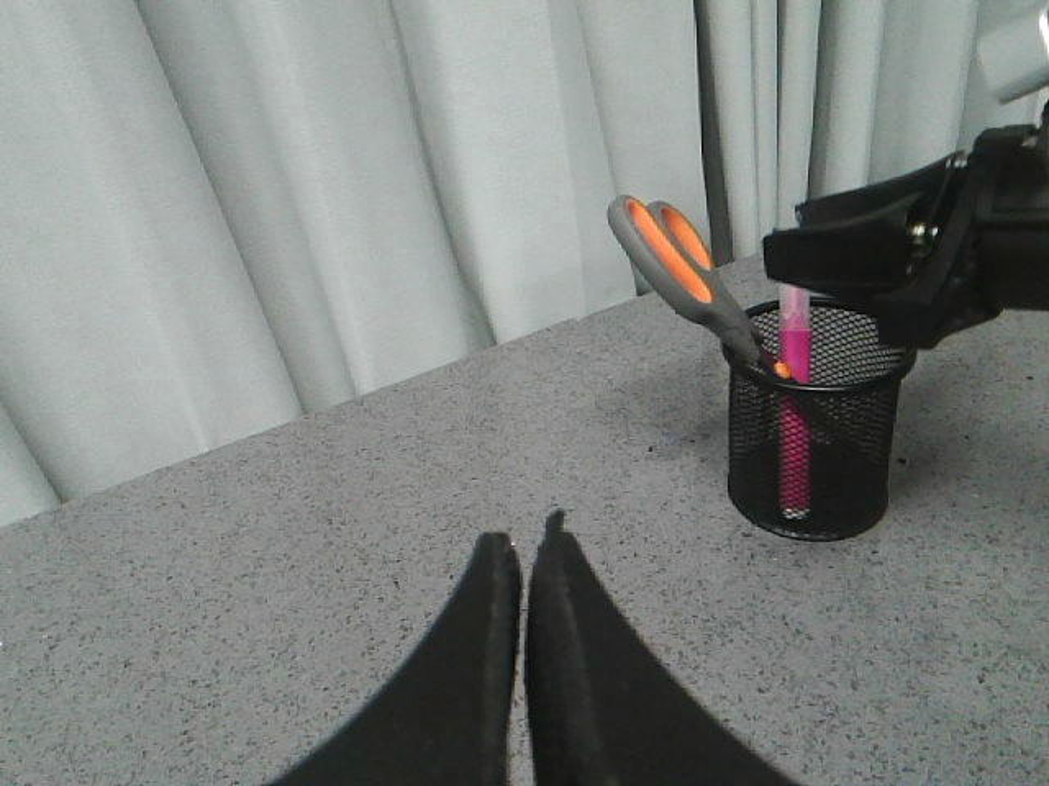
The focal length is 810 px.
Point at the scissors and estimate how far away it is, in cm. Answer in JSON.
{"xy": [661, 241], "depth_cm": 38.2}
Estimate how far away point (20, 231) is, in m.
0.459
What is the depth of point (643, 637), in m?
0.374
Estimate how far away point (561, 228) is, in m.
0.596
